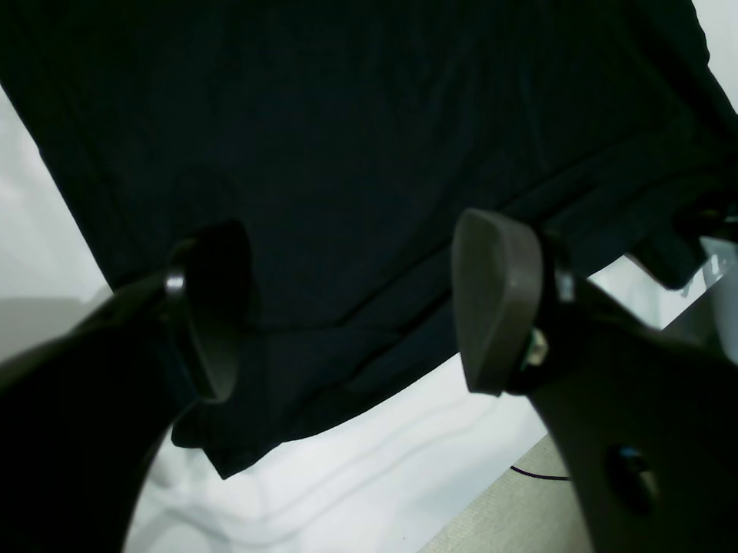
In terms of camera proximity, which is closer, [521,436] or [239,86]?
[239,86]

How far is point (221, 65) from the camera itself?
10.67 inches

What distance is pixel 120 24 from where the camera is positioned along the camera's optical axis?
0.247 metres

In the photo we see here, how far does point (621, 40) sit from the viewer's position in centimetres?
43.2

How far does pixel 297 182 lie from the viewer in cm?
29.2

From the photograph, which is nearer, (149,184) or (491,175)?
(149,184)

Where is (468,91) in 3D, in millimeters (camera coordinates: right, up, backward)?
(83, 155, -352)

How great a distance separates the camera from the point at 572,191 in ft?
1.306

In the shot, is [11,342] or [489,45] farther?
[489,45]

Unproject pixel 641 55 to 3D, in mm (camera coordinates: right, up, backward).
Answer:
(287, 233, -444)

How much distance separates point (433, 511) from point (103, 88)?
1.285 ft

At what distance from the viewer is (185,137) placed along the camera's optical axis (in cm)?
26.2

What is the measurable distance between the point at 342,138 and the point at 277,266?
0.105 m

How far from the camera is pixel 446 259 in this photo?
33.7 cm

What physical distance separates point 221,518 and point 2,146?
0.268m

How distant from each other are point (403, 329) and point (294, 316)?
3.45 inches

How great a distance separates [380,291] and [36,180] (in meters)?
0.227

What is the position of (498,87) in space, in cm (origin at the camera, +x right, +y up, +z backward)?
(11.2, 16.4, -36.5)

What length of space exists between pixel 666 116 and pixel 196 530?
59.0cm

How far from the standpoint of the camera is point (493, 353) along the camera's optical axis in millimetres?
86

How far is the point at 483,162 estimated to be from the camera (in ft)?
1.178
